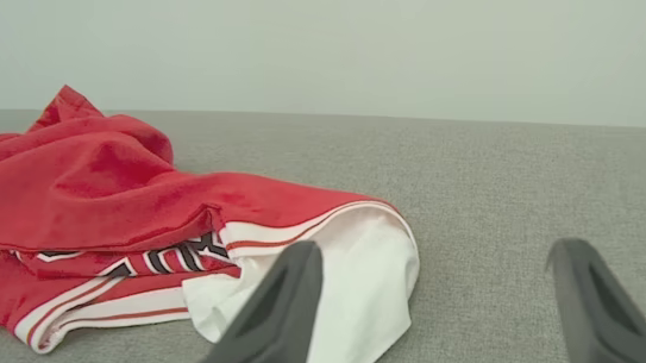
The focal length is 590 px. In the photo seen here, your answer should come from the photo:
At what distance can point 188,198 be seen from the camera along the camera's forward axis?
316 mm

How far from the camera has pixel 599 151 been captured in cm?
40.8

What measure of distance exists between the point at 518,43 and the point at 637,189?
11.19 inches

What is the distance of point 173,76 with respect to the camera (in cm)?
73.3

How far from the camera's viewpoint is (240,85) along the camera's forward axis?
71.3cm

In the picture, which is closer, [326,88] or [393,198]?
[393,198]

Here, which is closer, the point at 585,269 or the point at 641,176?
the point at 585,269

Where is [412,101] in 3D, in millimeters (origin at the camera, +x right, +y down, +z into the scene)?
(103, -90, 661)

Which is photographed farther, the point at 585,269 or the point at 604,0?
the point at 604,0

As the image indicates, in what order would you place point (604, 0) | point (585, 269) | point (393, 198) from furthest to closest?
point (604, 0)
point (393, 198)
point (585, 269)

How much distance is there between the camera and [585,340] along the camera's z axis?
79 millimetres

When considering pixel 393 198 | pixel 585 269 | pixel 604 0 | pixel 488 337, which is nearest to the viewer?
pixel 585 269

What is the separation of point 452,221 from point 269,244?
11.3 cm

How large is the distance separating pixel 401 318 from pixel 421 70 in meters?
0.437

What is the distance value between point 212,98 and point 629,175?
50.0 cm

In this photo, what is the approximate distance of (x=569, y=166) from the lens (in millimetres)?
389

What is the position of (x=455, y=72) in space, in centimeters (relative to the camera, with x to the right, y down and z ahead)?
(14.5, -11.9, 62.9)

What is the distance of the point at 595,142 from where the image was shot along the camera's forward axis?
16.75 inches

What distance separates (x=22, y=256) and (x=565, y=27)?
509mm

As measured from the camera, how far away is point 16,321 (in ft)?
0.958

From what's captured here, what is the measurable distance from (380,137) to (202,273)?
20.6cm

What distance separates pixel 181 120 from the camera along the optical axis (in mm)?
536

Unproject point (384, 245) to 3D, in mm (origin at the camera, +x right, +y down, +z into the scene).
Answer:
(29, 30, 268)
